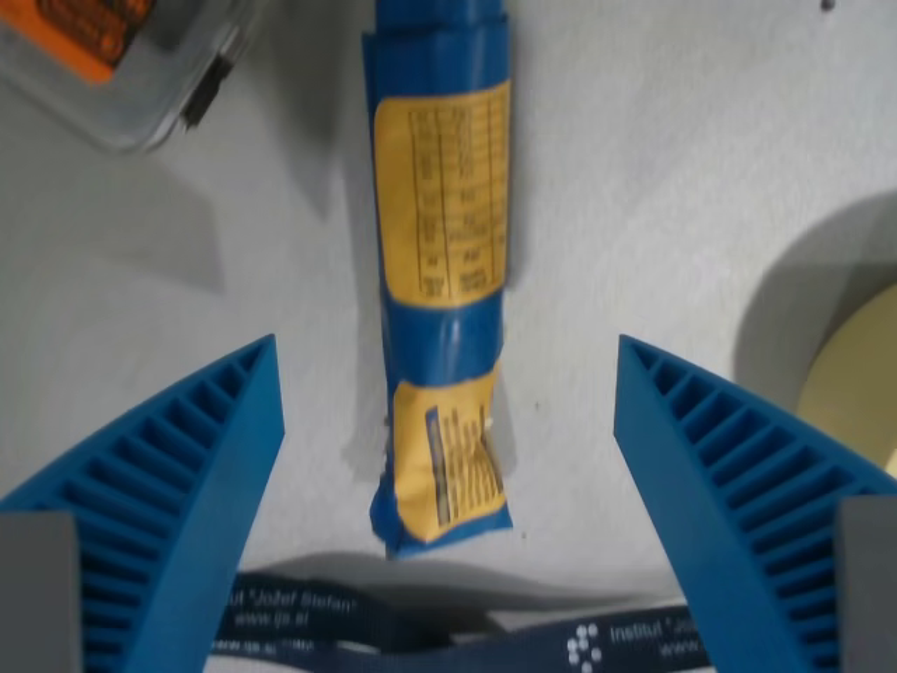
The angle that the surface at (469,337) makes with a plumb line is 69 degrees.
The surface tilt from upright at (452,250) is 85 degrees.
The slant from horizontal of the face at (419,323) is 27 degrees.
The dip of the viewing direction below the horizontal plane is 68 degrees.
